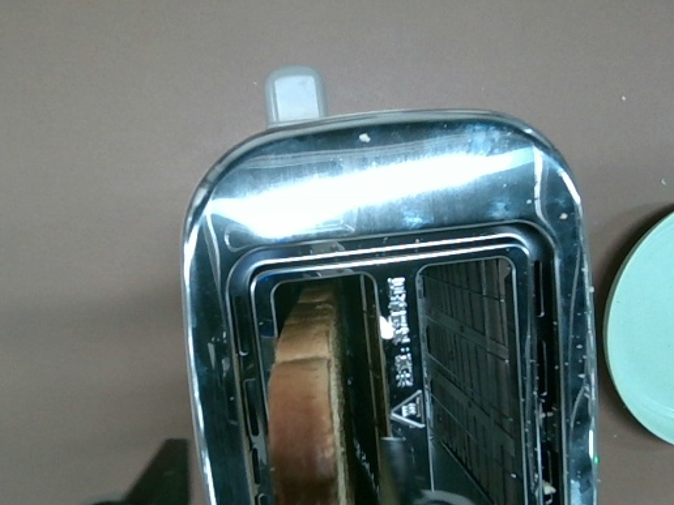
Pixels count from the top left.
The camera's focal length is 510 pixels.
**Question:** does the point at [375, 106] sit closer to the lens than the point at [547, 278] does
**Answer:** no

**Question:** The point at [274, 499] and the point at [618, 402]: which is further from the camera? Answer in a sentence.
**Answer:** The point at [618, 402] is further.

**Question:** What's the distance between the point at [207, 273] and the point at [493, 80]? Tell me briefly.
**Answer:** roughly 28.2 cm

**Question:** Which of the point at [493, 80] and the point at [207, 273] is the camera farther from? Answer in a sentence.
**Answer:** The point at [493, 80] is further away.

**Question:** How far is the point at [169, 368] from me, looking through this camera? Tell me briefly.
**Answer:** Around 35.1 cm.

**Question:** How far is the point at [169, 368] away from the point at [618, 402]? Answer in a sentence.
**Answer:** That's roughly 34.5 cm.

